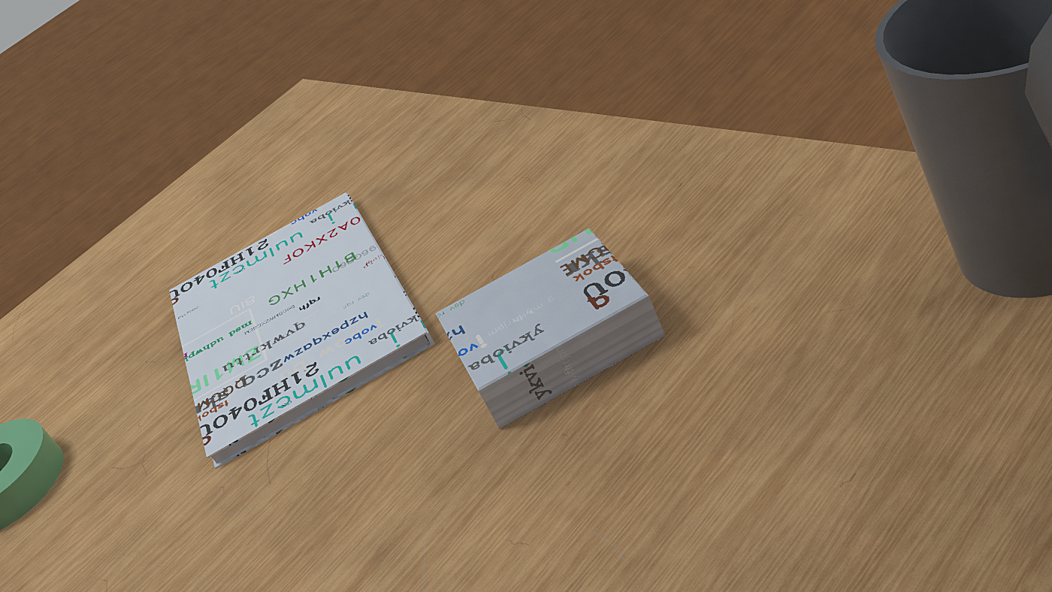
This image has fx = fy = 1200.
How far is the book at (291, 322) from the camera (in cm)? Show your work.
True size ≈ 12.6 cm
Endpoints: (189, 381), (390, 266)
Apparent size = √((390 − 189)² + (381 − 266)²) = 232 px
Depth = focal length × true size ÷ apparent size = 1200 × 12.6 ÷ 232 = 65.2 cm
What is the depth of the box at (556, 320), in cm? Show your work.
True size ≈ 8.6 cm
Endpoints: (468, 370), (633, 278)
Apparent size = √((633 − 468)² + (370 − 278)²) = 189 px
Depth = focal length × true size ÷ apparent size = 1200 × 8.6 ÷ 189 = 54.6 cm
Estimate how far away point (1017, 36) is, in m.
0.48
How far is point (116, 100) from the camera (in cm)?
373.2
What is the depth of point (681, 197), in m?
0.63
